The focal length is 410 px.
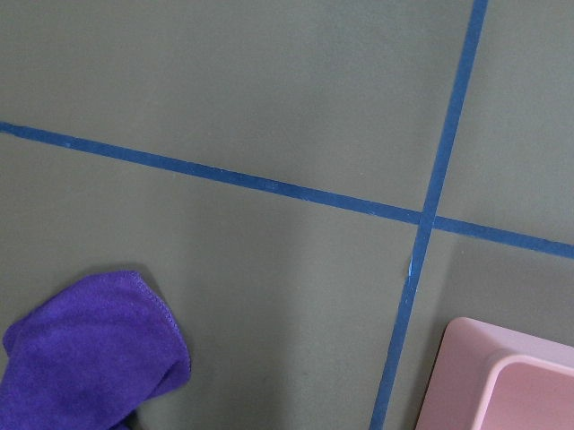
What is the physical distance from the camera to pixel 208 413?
0.34m

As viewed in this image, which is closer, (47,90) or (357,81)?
(357,81)

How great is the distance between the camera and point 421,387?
0.32m

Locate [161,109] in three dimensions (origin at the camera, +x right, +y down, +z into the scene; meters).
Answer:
(-0.099, -0.081, 0.324)

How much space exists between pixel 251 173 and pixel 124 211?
10.7cm

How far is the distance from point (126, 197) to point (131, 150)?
0.04m

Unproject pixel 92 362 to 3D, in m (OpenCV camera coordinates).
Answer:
(-0.144, 0.110, 0.306)

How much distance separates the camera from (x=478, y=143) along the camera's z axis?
305mm

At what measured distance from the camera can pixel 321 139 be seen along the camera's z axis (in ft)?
1.03

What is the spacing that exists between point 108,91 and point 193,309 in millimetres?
185

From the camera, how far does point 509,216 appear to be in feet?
1.00

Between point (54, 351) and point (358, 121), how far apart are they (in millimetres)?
278

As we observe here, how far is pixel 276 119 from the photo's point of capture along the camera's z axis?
0.32m

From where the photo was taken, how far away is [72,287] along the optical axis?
321 millimetres

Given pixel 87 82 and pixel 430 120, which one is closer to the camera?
pixel 430 120

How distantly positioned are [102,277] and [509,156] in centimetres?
32.0

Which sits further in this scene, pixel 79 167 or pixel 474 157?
pixel 79 167

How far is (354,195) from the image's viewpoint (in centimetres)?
31.5

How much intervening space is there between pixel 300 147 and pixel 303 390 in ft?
0.62

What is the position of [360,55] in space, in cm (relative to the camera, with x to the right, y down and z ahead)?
(5.4, -11.8, 30.9)

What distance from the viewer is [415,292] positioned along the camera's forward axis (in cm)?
31.5
